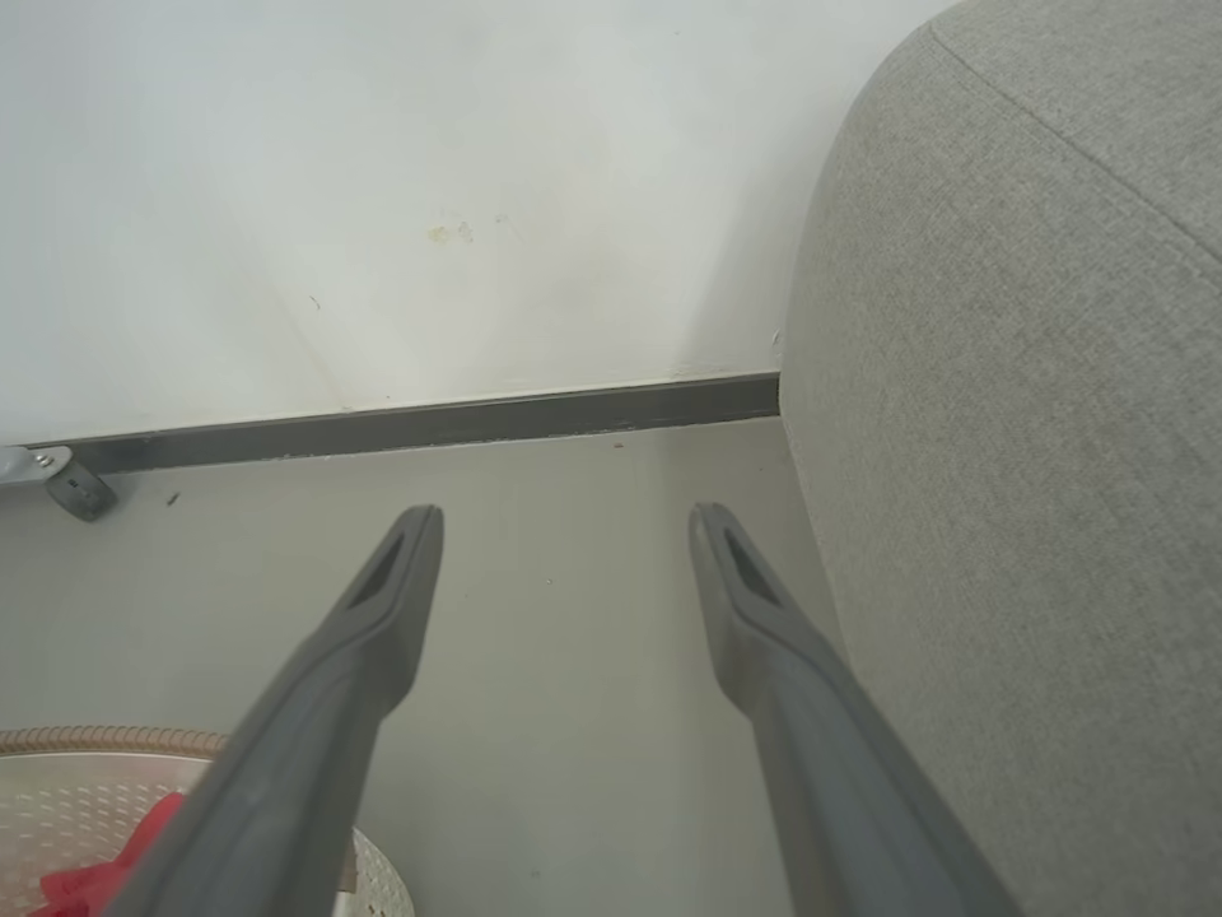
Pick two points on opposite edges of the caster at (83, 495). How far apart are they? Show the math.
True size ~ 5.7 cm
Endpoints: (60, 472), (103, 515)
Apparent size = sqrt((103 - 60)**2 + (515 - 472)**2) = 61 px
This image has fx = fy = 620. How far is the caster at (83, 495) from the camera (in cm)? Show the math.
Depth = focal length * true size / apparent size = 620 * 5.7 / 61 = 57.9 cm
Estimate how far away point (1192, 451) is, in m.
0.118
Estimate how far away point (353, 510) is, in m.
0.585
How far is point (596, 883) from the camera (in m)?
0.358
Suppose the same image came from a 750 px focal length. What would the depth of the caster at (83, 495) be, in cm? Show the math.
Depth = focal length * true size / apparent size = 750 * 5.7 / 61 = 70.1 cm
